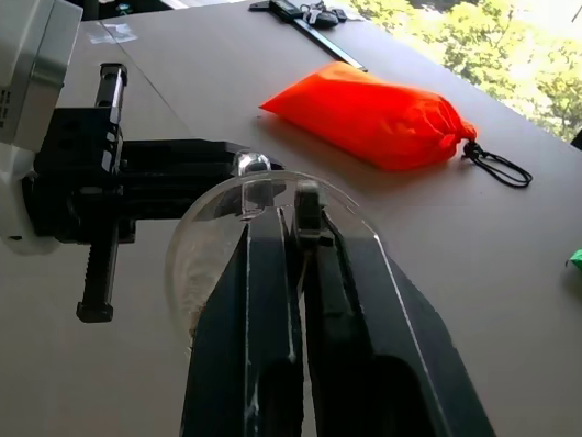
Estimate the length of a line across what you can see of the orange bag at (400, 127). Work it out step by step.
True span ≈ 26.4 cm
Edges: (287, 90), (523, 169)
Span in pixels = sqrt((523 - 287)^2 + (169 - 90)^2) = 249 px
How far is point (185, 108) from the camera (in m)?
0.47
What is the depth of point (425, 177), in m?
0.43
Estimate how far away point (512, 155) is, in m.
0.48
